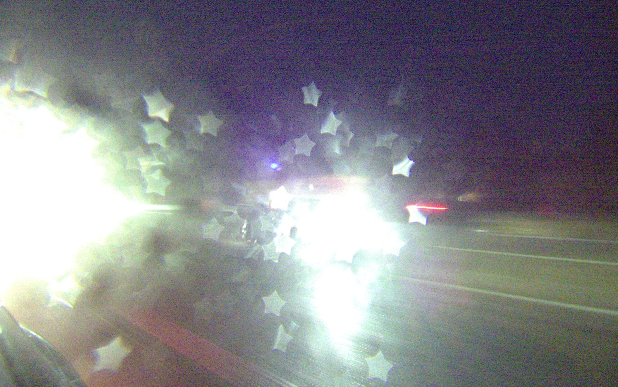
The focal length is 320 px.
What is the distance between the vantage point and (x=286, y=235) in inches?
349

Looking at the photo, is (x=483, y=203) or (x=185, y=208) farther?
(x=185, y=208)

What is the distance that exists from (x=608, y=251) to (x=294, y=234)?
308 inches

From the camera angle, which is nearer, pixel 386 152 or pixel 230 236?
pixel 230 236

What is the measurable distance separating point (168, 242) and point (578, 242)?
12.8m

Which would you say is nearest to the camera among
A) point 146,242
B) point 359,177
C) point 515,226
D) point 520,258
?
point 520,258

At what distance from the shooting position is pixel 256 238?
924 cm

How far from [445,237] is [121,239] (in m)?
11.7

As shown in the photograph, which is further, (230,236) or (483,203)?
(483,203)

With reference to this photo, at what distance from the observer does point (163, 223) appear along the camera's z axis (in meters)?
19.4

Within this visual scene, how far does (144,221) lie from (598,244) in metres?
22.9

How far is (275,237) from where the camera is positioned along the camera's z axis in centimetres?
878

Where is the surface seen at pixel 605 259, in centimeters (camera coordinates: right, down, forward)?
(646, 139, 687)

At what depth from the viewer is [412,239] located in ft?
34.1

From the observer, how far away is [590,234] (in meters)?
10.3

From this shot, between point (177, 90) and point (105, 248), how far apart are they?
420 inches

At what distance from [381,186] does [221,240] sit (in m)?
23.3

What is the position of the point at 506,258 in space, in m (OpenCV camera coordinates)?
(4.62, 1.47, 7.32)

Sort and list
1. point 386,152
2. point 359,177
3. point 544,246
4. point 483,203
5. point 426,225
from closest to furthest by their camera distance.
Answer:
point 544,246, point 483,203, point 426,225, point 359,177, point 386,152

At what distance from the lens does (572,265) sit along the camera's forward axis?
6.41 meters

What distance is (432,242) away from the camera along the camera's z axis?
31.6ft

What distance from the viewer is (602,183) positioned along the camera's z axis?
44077 mm

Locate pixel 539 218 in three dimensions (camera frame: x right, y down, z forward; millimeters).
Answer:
(8308, 879, 11322)
